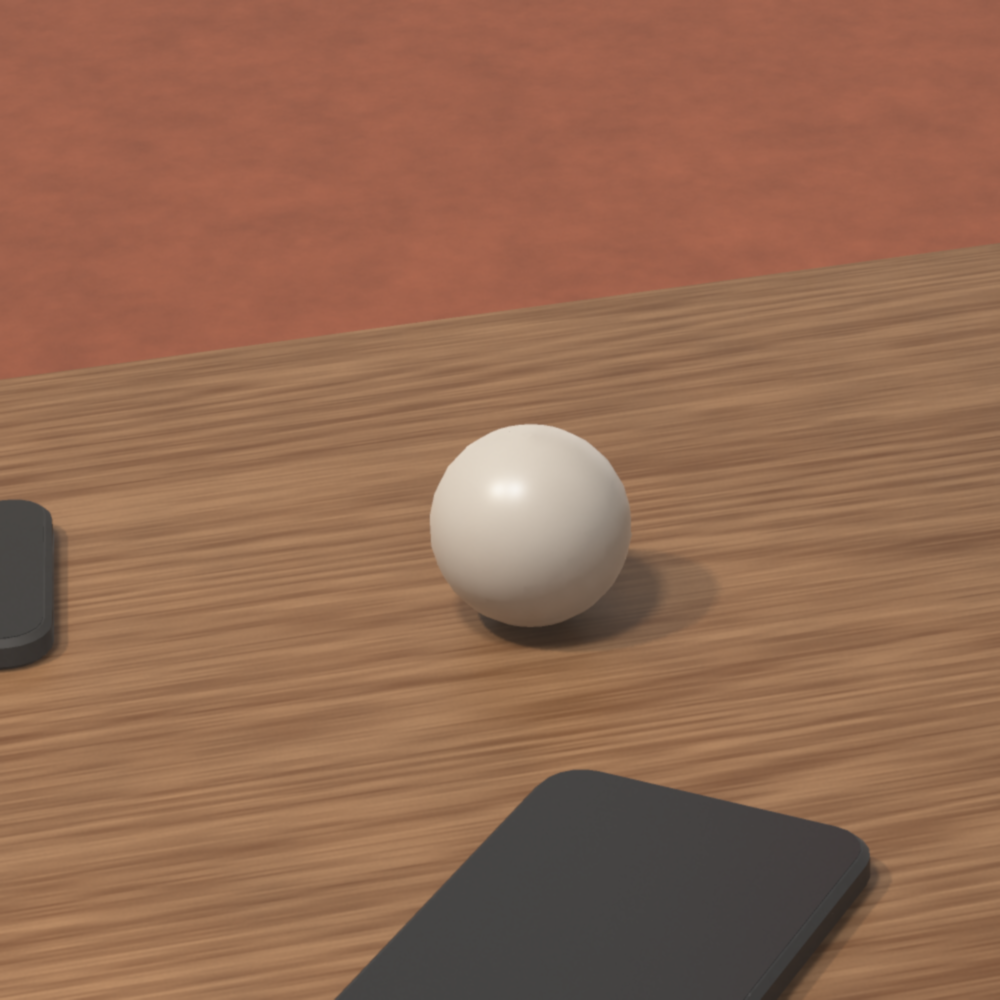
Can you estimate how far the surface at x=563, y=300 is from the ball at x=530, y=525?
approximately 241 cm
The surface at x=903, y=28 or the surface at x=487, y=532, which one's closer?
the surface at x=487, y=532
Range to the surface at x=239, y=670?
approximately 94 cm
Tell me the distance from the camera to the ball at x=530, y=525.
approximately 93 cm
